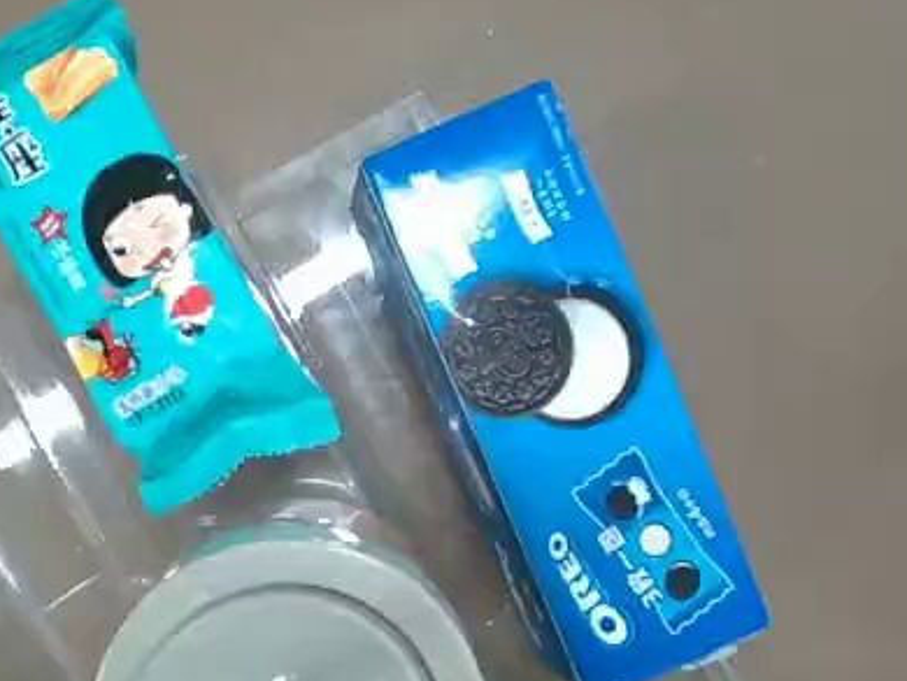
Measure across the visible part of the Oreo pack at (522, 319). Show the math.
Actual span: about 17.3 cm
Opposite edges: (442, 125), (668, 670)
Apparent span = sqrt((668 - 442)^2 + (670 - 125)^2) = 590 px
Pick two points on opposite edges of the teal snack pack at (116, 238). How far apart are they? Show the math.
Actual span: about 11.8 cm
Opposite edges: (5, 37), (241, 462)
Apparent span = sqrt((241 - 5)^2 + (462 - 37)^2) = 486 px
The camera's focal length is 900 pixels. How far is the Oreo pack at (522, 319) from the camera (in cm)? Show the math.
Distance = focal length * actual span / apparent span = 900 * 17.3 / 590 = 26.4 cm
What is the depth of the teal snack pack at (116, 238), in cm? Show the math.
Distance = focal length * actual span / apparent span = 900 * 11.8 / 486 = 21.9 cm
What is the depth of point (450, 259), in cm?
25.9
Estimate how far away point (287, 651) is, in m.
0.154
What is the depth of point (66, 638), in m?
0.346
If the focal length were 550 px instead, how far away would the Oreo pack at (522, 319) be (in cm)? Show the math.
Distance = focal length * actual span / apparent span = 550 * 17.3 / 590 = 16.1 cm
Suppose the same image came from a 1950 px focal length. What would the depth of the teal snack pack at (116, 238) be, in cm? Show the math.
Distance = focal length * actual span / apparent span = 1950 * 11.8 / 486 = 47.3 cm
